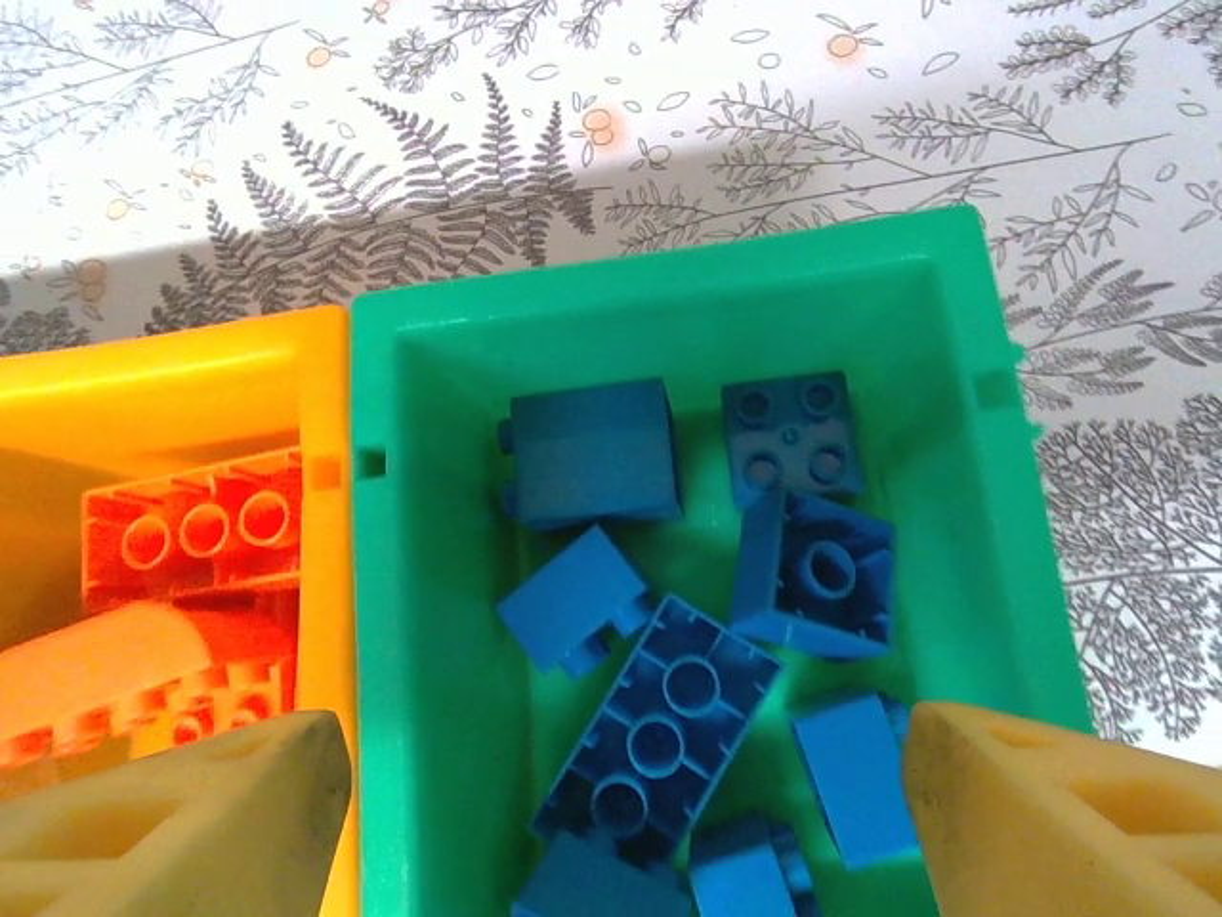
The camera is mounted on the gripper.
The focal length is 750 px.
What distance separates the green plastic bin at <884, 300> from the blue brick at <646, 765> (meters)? ~0.11 m.
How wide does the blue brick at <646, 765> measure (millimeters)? ~31 mm.
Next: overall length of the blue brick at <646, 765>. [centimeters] ~5 cm.
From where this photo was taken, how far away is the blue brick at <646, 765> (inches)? ~7 in.
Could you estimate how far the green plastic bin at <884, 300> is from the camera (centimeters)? ~14 cm.
